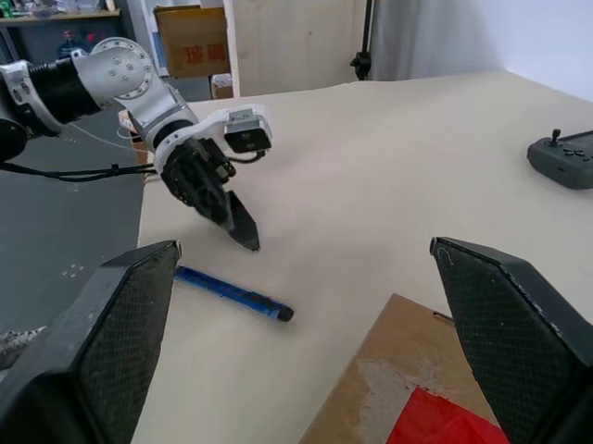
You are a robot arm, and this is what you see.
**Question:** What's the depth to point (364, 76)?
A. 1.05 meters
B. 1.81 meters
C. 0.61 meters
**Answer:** A

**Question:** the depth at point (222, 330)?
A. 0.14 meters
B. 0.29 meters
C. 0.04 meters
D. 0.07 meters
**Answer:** B

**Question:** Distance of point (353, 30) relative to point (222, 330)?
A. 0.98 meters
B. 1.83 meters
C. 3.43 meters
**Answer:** A

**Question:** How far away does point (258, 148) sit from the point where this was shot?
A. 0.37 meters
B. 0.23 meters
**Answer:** A

